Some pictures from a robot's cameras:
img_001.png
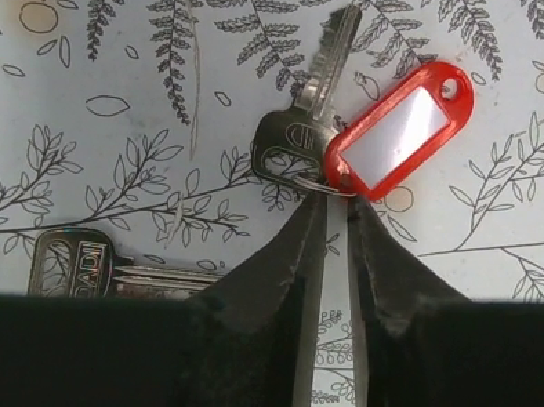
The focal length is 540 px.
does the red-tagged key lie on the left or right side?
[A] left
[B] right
[B] right
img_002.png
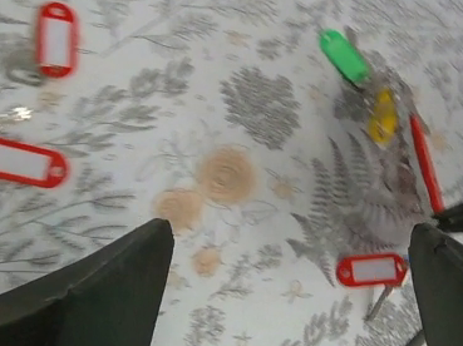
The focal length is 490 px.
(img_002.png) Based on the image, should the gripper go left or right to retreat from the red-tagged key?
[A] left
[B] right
[B] right
